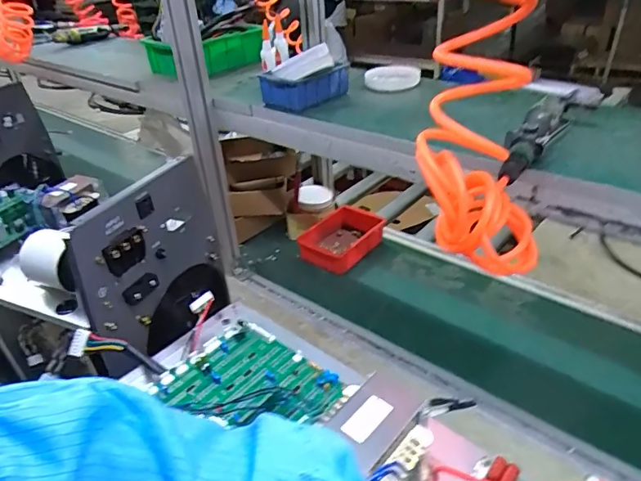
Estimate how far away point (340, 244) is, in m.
1.14
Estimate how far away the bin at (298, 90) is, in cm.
86.2
